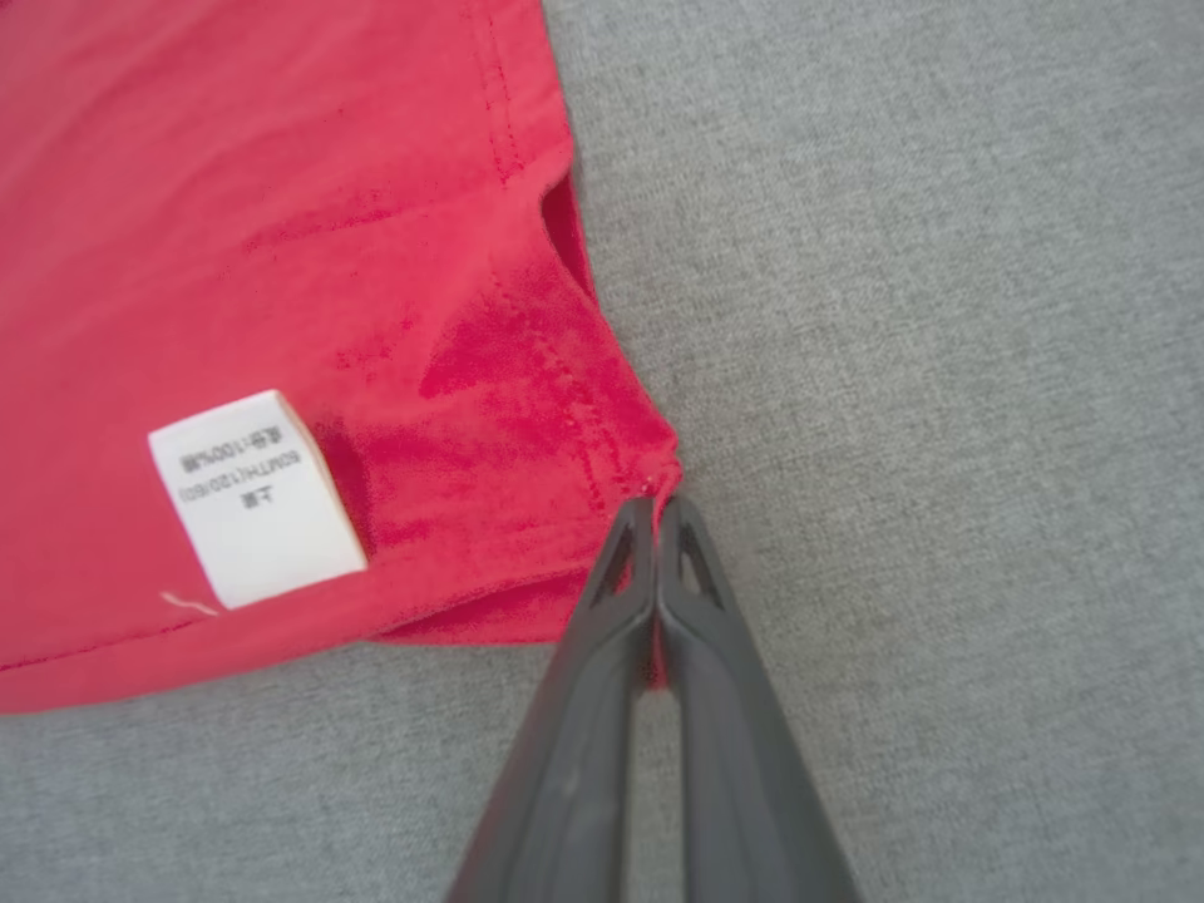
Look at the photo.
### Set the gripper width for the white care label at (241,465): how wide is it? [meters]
0.025 meters

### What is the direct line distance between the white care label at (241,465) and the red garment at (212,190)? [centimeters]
Straight line: 7.0 centimeters.

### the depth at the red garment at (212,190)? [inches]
I'd say 5.0 inches.

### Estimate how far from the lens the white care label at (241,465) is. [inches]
3.8 inches from the camera.

